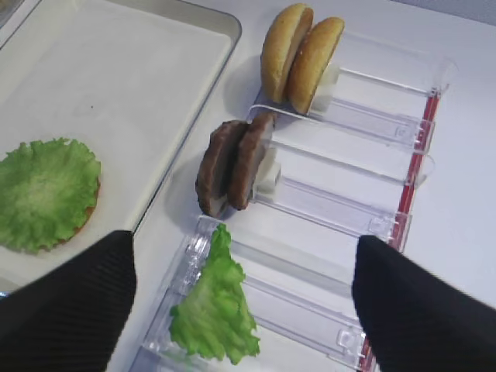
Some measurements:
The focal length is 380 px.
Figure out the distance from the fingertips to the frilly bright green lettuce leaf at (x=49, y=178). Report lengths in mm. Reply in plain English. 315 mm, roughly.
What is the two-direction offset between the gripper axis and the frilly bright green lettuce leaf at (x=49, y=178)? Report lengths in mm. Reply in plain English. Move the gripper 193 mm to the left and 72 mm down.
